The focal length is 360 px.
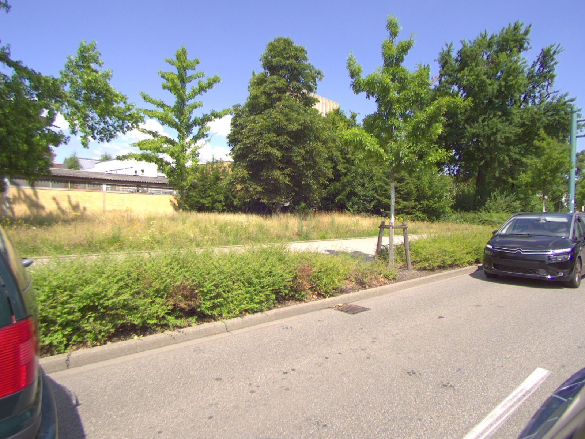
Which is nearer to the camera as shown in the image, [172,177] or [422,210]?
[172,177]

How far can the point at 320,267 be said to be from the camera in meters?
6.37

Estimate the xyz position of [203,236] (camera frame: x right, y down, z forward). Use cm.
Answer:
(-313, 58, 1251)

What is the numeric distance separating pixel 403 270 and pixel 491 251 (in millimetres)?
2069

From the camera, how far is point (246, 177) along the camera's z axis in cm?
2070

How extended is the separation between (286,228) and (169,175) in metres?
5.72

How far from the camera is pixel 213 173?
28.5 m

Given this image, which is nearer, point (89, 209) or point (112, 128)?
point (112, 128)

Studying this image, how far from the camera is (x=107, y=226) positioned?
39.5 feet

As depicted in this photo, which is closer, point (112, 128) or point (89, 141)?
point (89, 141)

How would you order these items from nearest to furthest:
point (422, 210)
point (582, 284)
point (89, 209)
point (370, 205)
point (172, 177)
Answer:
1. point (582, 284)
2. point (172, 177)
3. point (89, 209)
4. point (422, 210)
5. point (370, 205)

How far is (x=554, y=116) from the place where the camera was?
105 ft

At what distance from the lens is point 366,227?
19.7 metres

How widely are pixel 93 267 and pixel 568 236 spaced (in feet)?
30.5

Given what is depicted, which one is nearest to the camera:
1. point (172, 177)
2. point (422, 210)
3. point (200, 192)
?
point (172, 177)

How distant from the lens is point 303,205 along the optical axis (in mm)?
31271

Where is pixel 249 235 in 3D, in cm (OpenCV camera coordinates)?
(-164, 58, 1376)

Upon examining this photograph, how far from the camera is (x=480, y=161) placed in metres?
35.8

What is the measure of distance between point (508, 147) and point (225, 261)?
118 ft

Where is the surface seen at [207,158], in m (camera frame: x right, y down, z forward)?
(-6.81, -4.65, 28.43)

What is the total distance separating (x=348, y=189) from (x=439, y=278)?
21.4 m

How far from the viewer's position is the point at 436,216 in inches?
1240

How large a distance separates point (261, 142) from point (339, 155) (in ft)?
31.3
